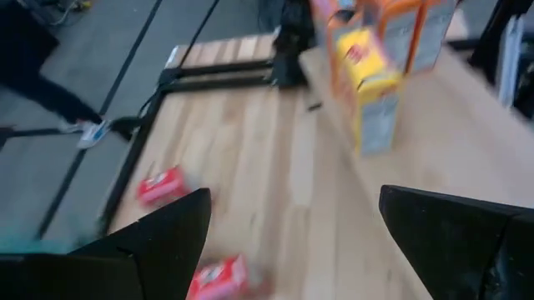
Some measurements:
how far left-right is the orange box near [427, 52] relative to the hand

19.1 centimetres to the right

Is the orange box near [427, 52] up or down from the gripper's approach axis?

up

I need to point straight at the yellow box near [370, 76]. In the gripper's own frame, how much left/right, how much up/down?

8.2 centimetres to the right / 3.6 centimetres up

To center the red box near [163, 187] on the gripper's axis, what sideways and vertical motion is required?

17.5 centimetres to the left / 14.0 centimetres down

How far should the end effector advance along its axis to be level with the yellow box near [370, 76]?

16.1 centimetres

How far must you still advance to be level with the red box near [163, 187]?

27.7 centimetres

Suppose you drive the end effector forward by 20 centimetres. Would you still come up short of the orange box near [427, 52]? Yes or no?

yes

